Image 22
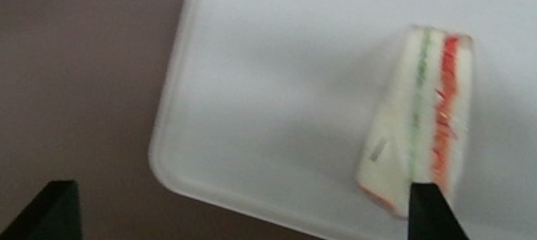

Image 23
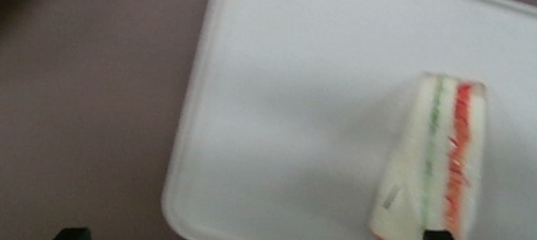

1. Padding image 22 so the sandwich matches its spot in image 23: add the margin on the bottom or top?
top
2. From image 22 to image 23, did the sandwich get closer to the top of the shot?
no
